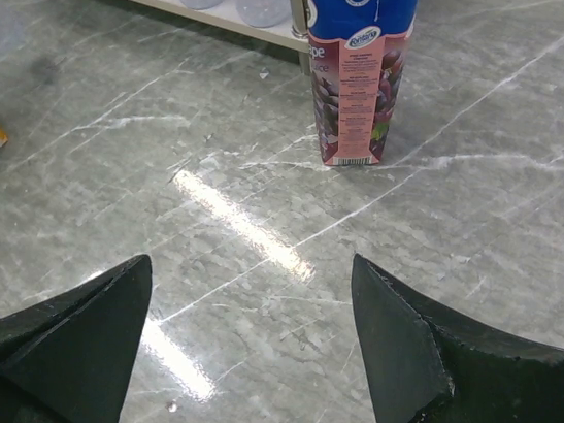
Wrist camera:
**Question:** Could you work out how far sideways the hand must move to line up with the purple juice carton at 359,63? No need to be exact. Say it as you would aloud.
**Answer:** Seven centimetres to the right.

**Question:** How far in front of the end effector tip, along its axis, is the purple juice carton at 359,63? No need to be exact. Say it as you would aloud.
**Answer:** Nineteen centimetres.

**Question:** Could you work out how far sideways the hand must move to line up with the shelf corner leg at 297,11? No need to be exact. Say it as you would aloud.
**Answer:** Four centimetres to the right.

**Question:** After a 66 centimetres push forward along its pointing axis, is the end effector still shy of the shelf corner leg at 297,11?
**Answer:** No.

